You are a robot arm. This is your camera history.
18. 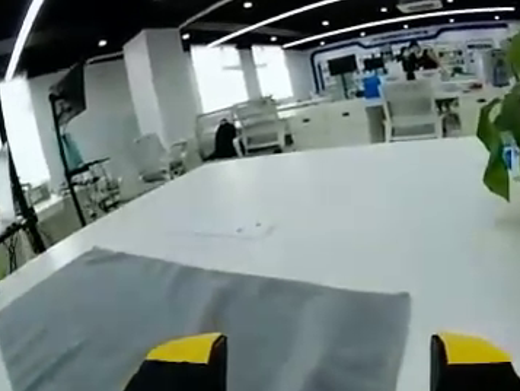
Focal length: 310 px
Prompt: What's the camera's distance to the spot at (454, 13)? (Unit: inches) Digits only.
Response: 181

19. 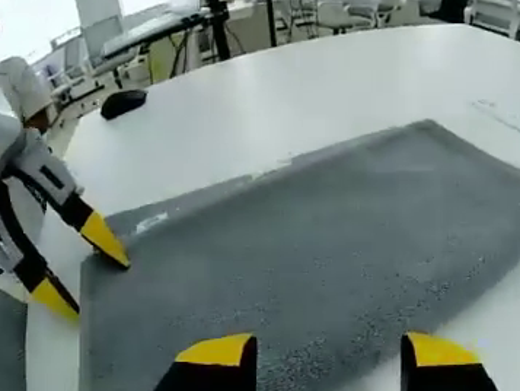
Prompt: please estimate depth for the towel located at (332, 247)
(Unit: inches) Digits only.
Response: 8

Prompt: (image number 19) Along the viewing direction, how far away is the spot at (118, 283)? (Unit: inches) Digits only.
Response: 8

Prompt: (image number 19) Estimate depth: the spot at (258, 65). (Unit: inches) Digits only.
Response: 23

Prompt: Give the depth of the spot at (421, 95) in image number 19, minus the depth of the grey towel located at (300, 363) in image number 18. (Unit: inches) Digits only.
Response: 5

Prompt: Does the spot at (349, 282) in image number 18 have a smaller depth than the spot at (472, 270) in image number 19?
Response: No

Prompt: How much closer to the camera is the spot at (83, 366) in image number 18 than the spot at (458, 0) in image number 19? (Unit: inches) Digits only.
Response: 58

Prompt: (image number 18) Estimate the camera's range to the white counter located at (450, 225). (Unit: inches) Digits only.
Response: 14

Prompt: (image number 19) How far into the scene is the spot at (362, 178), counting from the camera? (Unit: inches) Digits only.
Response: 10

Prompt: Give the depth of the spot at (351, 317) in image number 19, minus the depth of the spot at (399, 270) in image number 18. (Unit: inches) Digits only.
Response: -6

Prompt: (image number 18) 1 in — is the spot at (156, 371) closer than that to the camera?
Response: No

